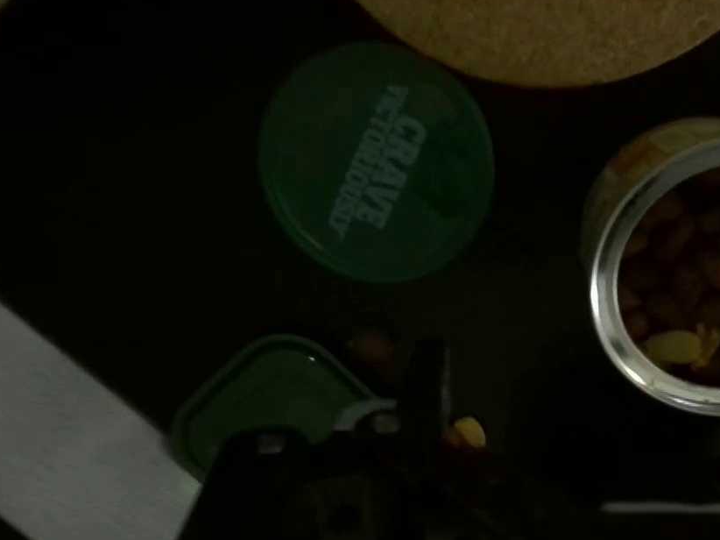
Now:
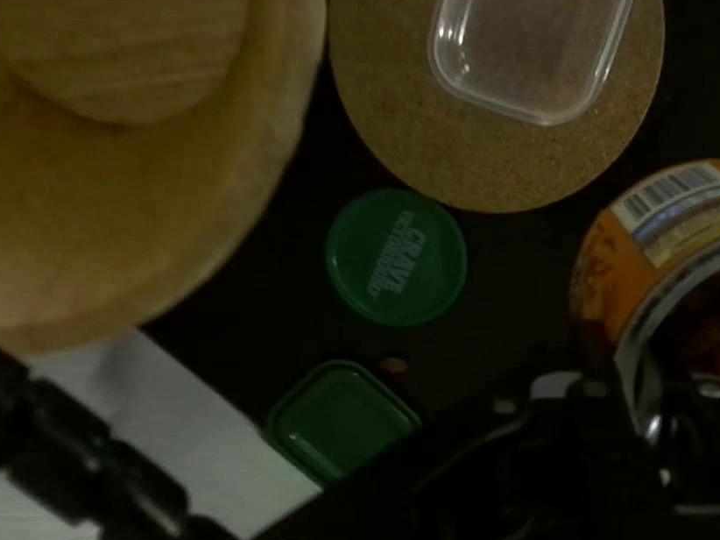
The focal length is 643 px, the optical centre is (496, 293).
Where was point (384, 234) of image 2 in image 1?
[356, 125]
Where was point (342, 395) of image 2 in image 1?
[288, 391]
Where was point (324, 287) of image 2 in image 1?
[260, 216]
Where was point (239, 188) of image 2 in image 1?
out of view
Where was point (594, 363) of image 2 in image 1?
on the gripper
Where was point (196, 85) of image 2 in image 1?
out of view
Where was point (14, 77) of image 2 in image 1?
out of view
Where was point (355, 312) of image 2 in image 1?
[309, 258]
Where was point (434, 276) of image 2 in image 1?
[439, 200]
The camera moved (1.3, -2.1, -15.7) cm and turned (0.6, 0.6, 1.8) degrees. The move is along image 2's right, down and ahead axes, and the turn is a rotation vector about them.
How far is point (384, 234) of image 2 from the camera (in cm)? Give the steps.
Match in image 1: (356, 125)
Lens distortion: small
Without the rotation = (356, 125) rotated by (-0.6, -0.6, -1.8) degrees = (344, 136)
Disparity in y = 136 - 234 = -98 px
Pixels from centre = 136 - 293 = -157 px
Depth = (focal length × move down - pixels from centre × move ahead) / disparity = (643 × (-2.1) - (-157) × (-15.7)) / (-98) = (-1350.3 - 2464.9) / (-98) = -3815.2 / (-98) = 38.9 cm
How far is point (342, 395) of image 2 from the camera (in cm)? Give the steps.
Match in image 1: (288, 391)
Lens distortion: small
Without the rotation = (288, 391) rotated by (-0.6, -0.6, -1.8) degrees = (283, 405)
Disparity in x = 283 - 342 = -59 px
Pixels from centre = 283 - 496 = -213 px
Depth = (focal length × move right - pixels from centre × move ahead) / disparity = (643 × 1.3 - (-213) × (-15.7)) / (-59) = (835.9 - 3344.1) / (-59) = -2508.2 / (-59) = 42.5 cm
